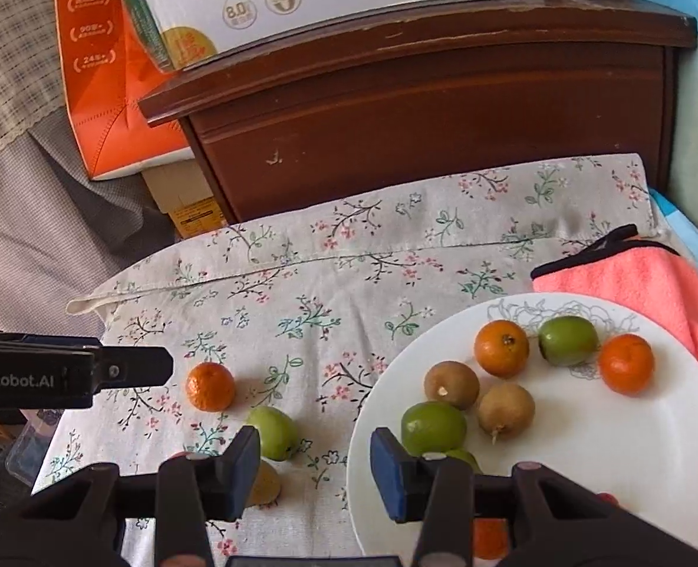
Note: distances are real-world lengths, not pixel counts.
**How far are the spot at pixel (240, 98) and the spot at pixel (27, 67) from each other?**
13.1in.

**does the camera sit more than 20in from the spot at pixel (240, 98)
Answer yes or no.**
No.

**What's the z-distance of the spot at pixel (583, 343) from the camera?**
8.2in.

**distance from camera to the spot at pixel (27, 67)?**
15.4in.

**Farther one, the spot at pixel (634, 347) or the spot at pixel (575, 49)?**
The spot at pixel (575, 49).

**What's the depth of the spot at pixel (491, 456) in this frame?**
7.8in.

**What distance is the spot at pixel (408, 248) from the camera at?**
14.2in.

